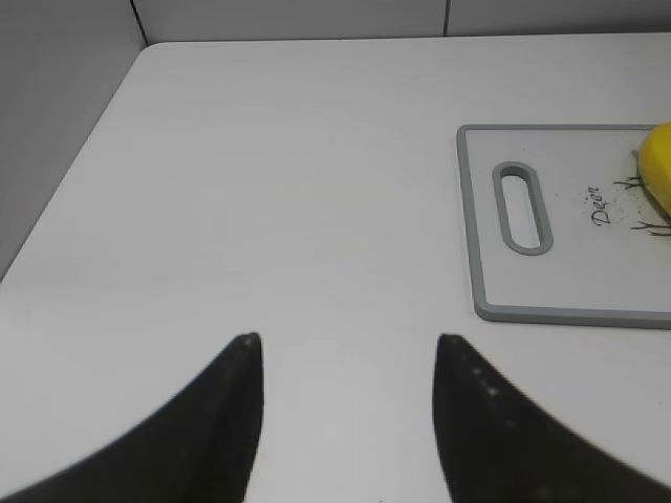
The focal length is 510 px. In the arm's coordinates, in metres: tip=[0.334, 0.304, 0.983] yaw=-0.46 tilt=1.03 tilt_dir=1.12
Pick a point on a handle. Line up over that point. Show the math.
Handle: at (520, 170)
Going straight down, the gripper lands: below the picture
Gap right in the picture ~ 0.161 m
Gap up in the picture ~ 0.301 m
Picture right, in the arm's axes = (cos(yaw), sin(yaw)) = (cos(-0.46), sin(-0.46)) = (0.896, -0.444)
Picture up, in the arm's axes = (-sin(yaw), cos(yaw)) = (0.444, 0.896)
Move = gap right * picture right + gap up * picture up = 0.161 * (0.896, -0.444) + 0.301 * (0.444, 0.896) = (0.278, 0.198) m
Goal = tip + move = (0.334, 0.304) + (0.278, 0.198) = (0.612, 0.502) m
Length of the move = sqrt(0.278**2 + 0.198**2) = 0.341 m
Lined up before moving (within 0.02 m)? 0.341 >= 0.02, so no
